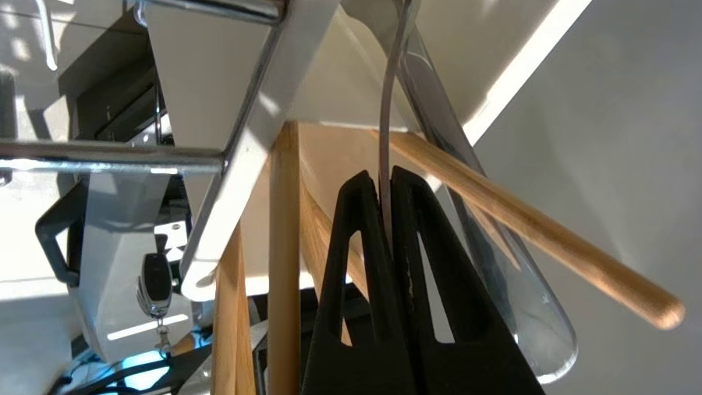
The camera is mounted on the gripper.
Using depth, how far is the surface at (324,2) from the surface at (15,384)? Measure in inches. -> roughly 60.0 inches
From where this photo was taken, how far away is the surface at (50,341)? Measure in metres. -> It's 1.181 metres away.
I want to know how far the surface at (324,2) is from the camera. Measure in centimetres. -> It's roughly 10.0 centimetres from the lens.
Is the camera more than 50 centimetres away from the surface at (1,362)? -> yes
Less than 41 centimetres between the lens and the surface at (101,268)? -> no
